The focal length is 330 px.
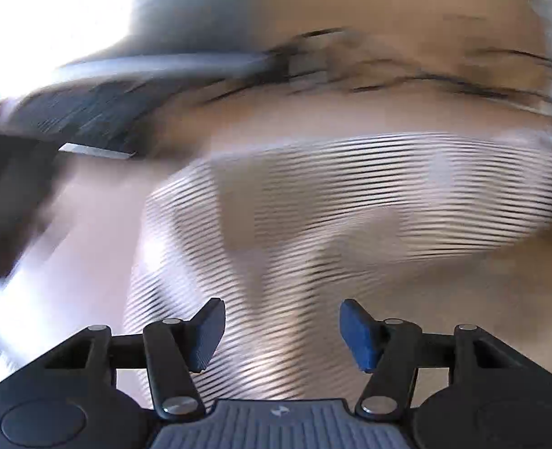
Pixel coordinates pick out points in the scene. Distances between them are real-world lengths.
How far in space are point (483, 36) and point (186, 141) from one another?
0.42m

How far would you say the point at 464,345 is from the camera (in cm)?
7.4

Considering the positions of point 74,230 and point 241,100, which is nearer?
point 74,230

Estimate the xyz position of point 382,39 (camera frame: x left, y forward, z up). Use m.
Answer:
(-0.147, 0.408, 0.259)

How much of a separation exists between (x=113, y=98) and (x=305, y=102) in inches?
11.10

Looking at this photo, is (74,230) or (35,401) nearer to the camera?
(35,401)

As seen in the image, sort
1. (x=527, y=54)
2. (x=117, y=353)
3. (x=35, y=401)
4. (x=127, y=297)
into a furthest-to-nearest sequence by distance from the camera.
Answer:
1. (x=527, y=54)
2. (x=127, y=297)
3. (x=117, y=353)
4. (x=35, y=401)

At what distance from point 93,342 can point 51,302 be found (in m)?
0.27

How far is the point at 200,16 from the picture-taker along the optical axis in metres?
0.31

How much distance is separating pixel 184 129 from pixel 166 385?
0.41 m

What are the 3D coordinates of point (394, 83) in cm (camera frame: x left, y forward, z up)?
(-16.5, 42.7, 19.9)

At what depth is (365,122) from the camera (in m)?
0.39

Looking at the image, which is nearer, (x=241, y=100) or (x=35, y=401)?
(x=35, y=401)

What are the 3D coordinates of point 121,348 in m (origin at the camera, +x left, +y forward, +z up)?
(0.042, 0.080, -0.033)

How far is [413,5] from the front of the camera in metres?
0.35

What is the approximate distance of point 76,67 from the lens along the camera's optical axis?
0.40 m

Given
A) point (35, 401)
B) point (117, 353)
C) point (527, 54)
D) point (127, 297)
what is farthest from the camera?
point (527, 54)

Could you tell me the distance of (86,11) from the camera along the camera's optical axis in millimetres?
326

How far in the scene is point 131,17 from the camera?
31.5cm

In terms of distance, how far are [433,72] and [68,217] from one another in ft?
1.68

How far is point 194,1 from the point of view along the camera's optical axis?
308mm

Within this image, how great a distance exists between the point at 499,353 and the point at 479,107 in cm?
43.3

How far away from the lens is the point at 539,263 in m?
0.23
